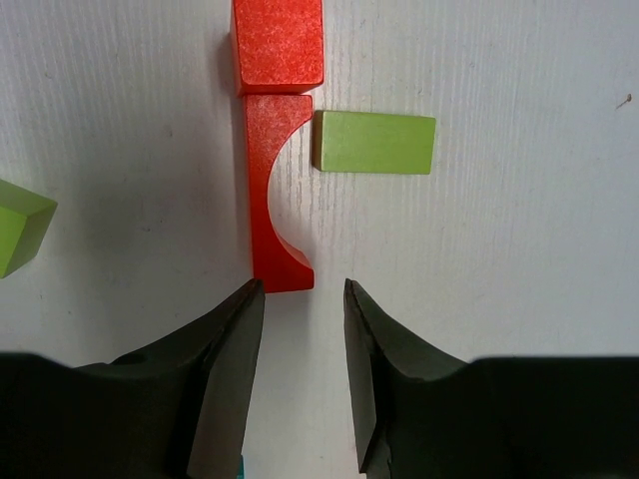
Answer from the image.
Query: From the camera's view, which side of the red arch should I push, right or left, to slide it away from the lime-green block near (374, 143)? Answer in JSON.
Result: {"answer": "right"}
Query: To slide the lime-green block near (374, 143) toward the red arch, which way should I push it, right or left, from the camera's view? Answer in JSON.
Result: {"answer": "left"}
